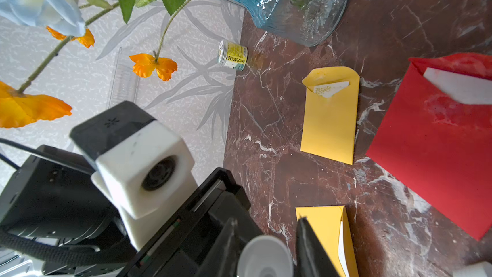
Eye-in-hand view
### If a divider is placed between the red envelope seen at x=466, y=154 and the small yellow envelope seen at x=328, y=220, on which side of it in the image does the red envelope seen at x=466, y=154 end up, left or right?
right

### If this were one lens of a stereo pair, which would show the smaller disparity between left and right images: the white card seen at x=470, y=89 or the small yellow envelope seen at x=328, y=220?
the small yellow envelope

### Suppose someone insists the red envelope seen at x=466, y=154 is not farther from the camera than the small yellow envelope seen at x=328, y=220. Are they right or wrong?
right

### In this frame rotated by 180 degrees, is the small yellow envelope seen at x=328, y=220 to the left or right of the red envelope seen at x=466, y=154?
right

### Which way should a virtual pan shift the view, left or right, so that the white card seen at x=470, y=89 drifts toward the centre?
right

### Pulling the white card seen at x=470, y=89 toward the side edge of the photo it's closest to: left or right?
right

